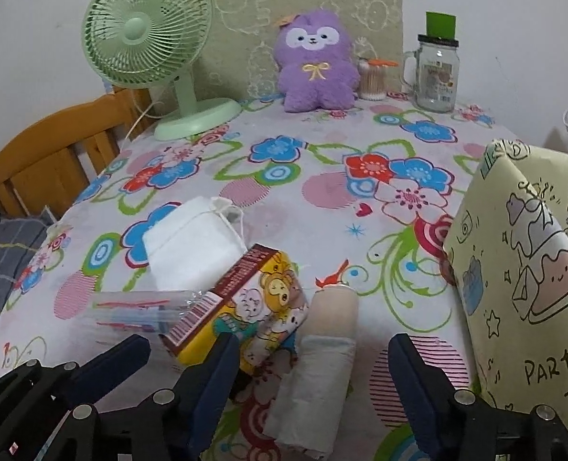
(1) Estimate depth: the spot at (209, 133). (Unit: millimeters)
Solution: 463
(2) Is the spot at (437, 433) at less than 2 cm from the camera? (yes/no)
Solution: No.
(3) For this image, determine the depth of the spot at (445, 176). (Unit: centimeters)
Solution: 27.6
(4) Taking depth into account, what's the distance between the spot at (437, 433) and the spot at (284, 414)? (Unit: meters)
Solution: 0.084
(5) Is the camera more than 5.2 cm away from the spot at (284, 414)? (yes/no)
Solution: Yes.
